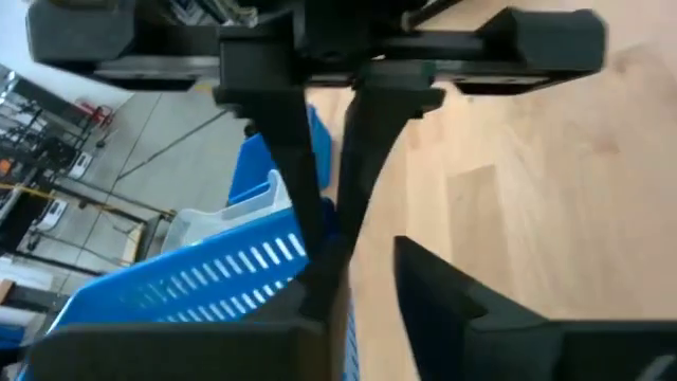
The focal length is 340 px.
(1) Depth to point 372,250, please. Tell me briefly.
Solution: About 369 mm from the camera.
(2) How far apart, point to point, are point 205,167 and point 530,198? Tell me briefly.
Solution: Looks like 2906 mm.
(3) Measure how much further back point 205,167 is relative to point 592,88. Tell me briefly.
Solution: By about 2581 mm.
